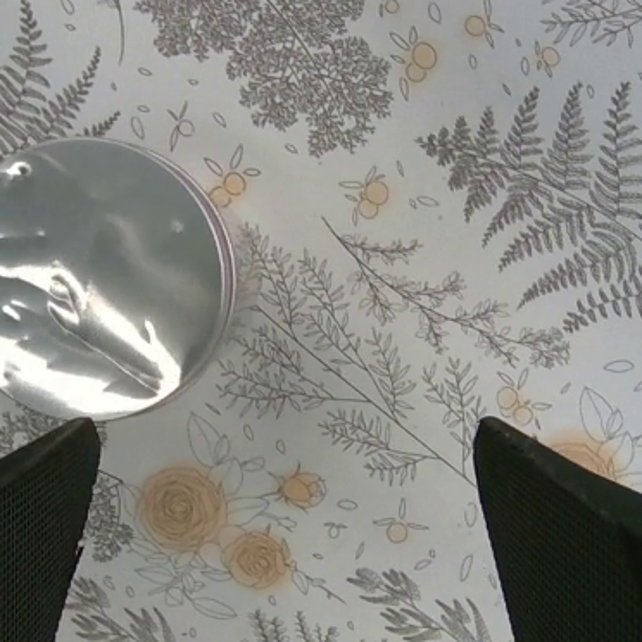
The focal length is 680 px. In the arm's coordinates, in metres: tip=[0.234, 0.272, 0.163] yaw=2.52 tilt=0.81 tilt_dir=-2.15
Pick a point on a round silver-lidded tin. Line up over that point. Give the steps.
Round silver-lidded tin: pixel (92, 271)
Spot straight below the gripper: (307, 365)
Gap right in the image ~ -0.058 m
Gap up in the image ~ 0.037 m
Image right, in the arm's axes = (cos(yaw), sin(yaw)) = (cos(2.52), sin(2.52)) = (-0.813, 0.582)
Image up, in the arm's axes = (-sin(yaw), cos(yaw)) = (-0.582, -0.813)
Move = gap right * image right + gap up * image up = -0.058 * (-0.813, 0.582) + 0.037 * (-0.582, -0.813) = (0.026, -0.064) m
New position = tip + move = (0.234, 0.272) + (0.026, -0.064) = (0.260, 0.208) m
Distance to move = sqrt(0.026**2 + (-0.064)**2) = 0.069 m
Already lined up (within 0.02 m)? 0.069 >= 0.02, so no
